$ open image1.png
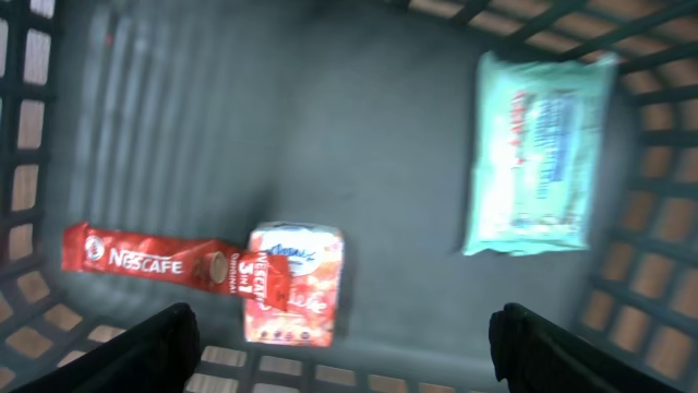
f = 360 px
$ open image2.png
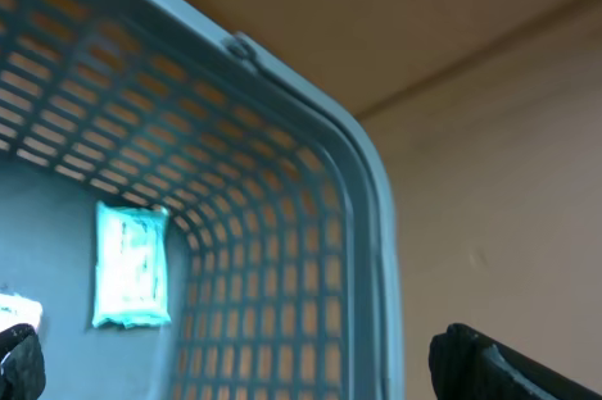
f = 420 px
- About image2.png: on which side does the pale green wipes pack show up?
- Left.
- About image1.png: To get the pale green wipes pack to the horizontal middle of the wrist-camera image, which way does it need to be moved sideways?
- Left.
